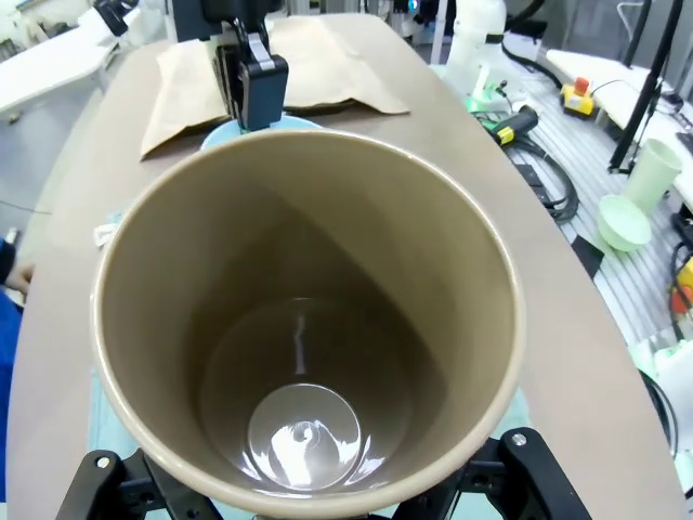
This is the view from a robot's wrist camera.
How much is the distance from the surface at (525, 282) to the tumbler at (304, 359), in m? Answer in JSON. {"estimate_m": 0.270}
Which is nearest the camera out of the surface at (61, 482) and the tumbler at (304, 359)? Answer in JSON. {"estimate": "tumbler at (304, 359)"}
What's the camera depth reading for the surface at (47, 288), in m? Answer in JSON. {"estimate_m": 0.340}
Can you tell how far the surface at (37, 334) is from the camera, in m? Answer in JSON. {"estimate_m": 0.307}
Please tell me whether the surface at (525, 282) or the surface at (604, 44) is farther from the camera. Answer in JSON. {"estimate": "surface at (604, 44)"}
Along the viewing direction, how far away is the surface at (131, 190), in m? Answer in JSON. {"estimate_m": 0.427}
